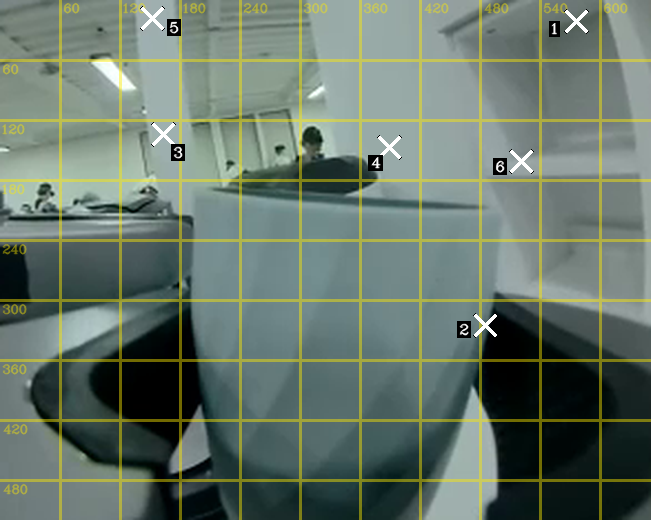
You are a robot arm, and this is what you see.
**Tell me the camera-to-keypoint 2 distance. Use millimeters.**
about 76 millimetres

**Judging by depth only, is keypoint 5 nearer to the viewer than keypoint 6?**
no

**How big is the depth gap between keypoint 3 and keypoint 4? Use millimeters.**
about 297 millimetres

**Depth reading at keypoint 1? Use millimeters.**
about 412 millimetres

